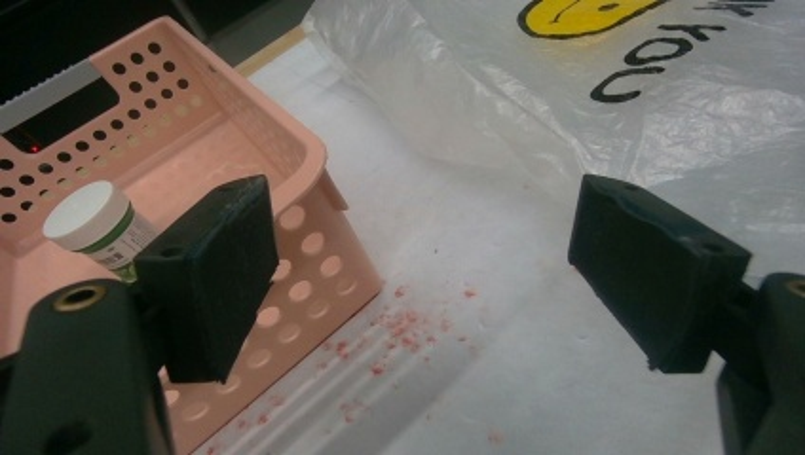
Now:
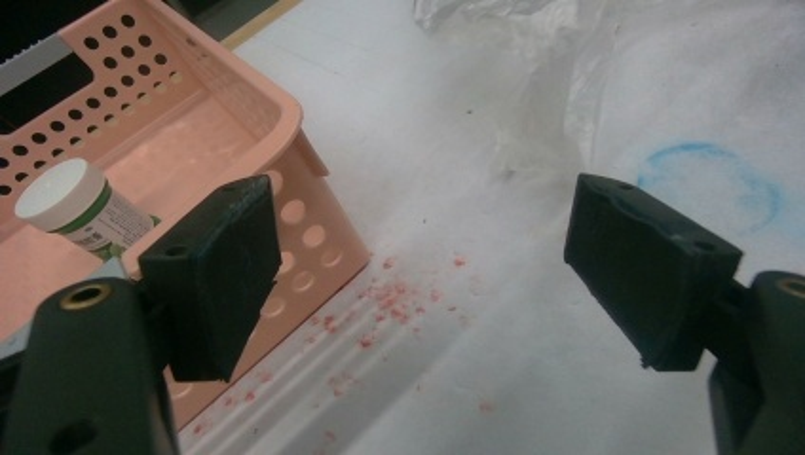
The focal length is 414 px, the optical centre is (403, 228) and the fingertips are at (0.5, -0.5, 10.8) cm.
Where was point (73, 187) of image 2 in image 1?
[100, 209]
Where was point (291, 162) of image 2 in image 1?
[313, 197]
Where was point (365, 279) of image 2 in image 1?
[377, 307]
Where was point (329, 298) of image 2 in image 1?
[342, 325]
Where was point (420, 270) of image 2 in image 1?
[431, 299]
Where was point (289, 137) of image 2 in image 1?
[314, 177]
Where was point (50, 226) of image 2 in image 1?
[76, 246]
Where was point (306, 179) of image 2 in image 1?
[326, 212]
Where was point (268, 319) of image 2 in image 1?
[283, 344]
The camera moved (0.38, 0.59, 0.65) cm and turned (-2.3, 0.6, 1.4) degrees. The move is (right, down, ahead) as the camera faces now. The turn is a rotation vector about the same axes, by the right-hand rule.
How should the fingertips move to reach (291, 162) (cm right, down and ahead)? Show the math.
Same point in image 1: (313, 197)
Lens distortion: small
Without the rotation = (313, 197) rotated by (2.3, -0.6, -1.4) degrees = (307, 182)
Parallax in y = 182 - 162 = 20 px
Pixels from centre = 182 - 228 = -46 px
Depth = (focal length × move down - pixels from centre × move ahead) / parallax = (414 × 0.59 - (-46) × 0.65) / 20 = (244.26 - (-29.9)) / 20 = 274.16 / 20 = 13.7 cm
Right of the camera = (x - centre x) × depth / focal length = (291 - 403) × 13.7 / 414 = -3.7 cm
Down from the camera = (y - centre y) × depth / focal length = (162 - 228) × 13.7 / 414 = -2.2 cm
Offset = (right, down, depth) - fingertips = (-3.7, -2.2, 13.7) - (0.5, -0.5, 10.8) = (-4.2, -1.7, 2.9) cm
Would closing now pinch that exact spot? no
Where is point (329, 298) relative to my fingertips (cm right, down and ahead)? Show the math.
Same point in image 1: (342, 325)
Lens distortion: small
Without the rotation = (342, 325) rotated by (2.3, -0.6, -1.4) degrees = (340, 309)
Parallax in x = 340 - 329 = 11 px
Pixels from centre = 340 - 403 = -63 px
Depth = (focal length × move right - pixels from centre × move ahead) / parallax = (414 × 0.38 - (-63) × 0.65) / 11 = (157.32 - (-40.95)) / 11 = 198.27 / 11 = 18.0 cm
Right of the camera = (x - centre x) × depth / focal length = (329 - 403) × 18.0 / 414 = -3.2 cm
Down from the camera = (y - centre y) × depth / focal length = (298 - 228) × 18.0 / 414 = 3.0 cm
Offset = (right, down, depth) - fingertips = (-3.2, 3.0, 18.0) - (0.5, -0.5, 10.8) = (-3.7, 3.5, 7.2) cm
Would closing now pinch that exact spot? no
